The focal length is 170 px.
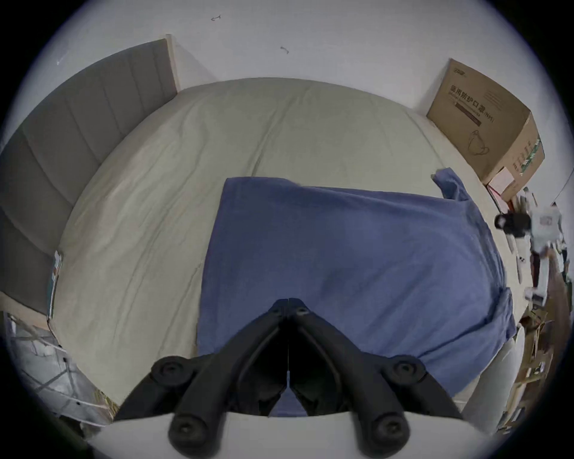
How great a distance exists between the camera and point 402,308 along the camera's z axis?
0.542 ft

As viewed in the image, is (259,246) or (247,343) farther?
(259,246)

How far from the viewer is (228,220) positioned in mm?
209

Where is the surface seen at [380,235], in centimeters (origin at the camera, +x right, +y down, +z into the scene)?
(12.8, 0.8, 21.2)

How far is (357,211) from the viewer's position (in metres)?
0.23

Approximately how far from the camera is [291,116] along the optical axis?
0.36 metres

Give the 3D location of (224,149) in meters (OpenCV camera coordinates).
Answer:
(-0.116, -0.151, 0.281)

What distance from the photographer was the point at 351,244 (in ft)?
0.66

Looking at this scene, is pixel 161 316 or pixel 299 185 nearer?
pixel 161 316

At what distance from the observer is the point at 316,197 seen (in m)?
0.23

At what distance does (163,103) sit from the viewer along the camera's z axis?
19.58 inches

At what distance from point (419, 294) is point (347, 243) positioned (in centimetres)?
12.7

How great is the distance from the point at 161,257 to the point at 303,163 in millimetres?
256

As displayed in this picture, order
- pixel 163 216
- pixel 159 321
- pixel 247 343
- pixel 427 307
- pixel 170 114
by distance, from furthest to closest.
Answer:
pixel 170 114
pixel 163 216
pixel 427 307
pixel 159 321
pixel 247 343

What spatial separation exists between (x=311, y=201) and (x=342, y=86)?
2.707 ft

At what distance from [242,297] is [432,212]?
1.115 feet

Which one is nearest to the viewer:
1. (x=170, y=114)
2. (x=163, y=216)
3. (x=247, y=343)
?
(x=247, y=343)

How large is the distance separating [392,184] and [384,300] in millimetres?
208

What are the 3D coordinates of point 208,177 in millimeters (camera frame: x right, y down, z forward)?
(-125, -84, 244)

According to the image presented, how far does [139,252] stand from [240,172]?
7.64 inches

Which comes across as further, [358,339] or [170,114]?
[170,114]

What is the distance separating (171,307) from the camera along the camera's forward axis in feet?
0.50

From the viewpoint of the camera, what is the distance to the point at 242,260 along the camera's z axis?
185 mm
